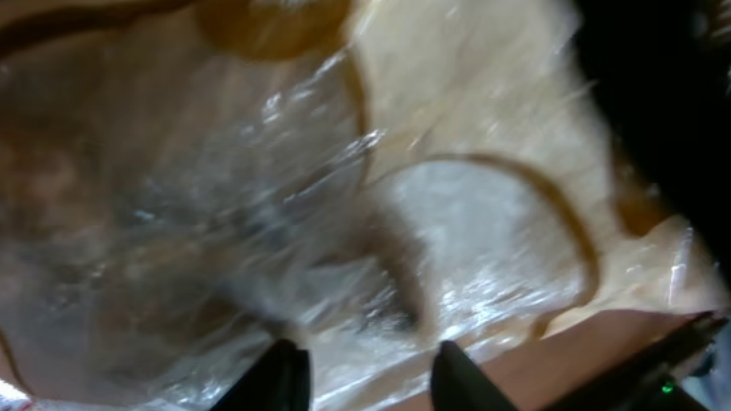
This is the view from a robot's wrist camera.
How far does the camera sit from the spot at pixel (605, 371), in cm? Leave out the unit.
39.6
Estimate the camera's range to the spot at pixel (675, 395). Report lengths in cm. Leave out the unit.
38.8
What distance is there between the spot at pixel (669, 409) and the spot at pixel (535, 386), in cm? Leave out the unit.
16.2
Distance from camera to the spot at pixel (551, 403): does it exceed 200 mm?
Yes.
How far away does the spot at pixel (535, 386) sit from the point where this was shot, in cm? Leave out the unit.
32.3
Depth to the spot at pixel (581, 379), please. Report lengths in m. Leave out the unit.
0.375
